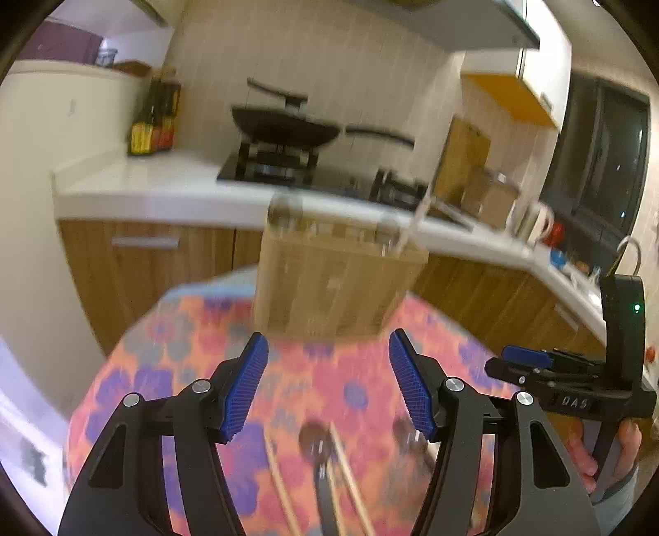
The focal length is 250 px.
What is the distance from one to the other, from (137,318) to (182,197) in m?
0.325

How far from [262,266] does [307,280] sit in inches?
1.93

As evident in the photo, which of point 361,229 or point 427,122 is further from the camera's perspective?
point 427,122

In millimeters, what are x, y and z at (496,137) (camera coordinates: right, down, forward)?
(973, -791, 1081)

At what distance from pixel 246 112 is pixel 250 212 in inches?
11.59

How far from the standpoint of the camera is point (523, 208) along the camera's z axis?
94.7 centimetres

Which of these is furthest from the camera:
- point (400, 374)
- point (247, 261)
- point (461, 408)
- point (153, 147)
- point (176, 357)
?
point (153, 147)

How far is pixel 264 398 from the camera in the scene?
9.19 inches

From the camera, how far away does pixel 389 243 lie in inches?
12.86

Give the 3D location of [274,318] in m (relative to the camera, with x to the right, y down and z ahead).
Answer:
(-0.064, 0.052, 0.286)

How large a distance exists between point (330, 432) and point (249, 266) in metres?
0.346

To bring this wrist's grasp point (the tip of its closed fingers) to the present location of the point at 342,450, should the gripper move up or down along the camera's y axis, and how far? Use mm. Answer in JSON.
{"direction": "down", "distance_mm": 139}

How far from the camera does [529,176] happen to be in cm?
105.6

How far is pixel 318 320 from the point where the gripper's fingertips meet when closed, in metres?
0.170

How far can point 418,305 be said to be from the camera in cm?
46.3

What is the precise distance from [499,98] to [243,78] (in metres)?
1.260

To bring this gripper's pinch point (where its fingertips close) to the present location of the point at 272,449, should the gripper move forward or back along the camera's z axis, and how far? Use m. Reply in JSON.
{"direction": "forward", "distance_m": 0.058}

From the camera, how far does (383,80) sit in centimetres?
81.0

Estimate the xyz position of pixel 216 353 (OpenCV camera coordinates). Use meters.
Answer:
(-0.129, 0.091, 0.260)

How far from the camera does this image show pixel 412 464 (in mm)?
202

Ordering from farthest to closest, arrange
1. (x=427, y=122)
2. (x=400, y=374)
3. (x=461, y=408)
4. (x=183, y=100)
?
(x=427, y=122), (x=183, y=100), (x=400, y=374), (x=461, y=408)

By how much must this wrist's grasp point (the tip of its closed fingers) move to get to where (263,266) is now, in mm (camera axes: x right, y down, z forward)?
(-65, -41, 118)

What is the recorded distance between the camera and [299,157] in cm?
67.7

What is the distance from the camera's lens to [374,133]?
21.19 inches

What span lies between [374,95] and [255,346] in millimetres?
1087

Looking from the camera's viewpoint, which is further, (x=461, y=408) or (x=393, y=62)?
(x=393, y=62)

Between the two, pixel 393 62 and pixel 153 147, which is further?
pixel 393 62
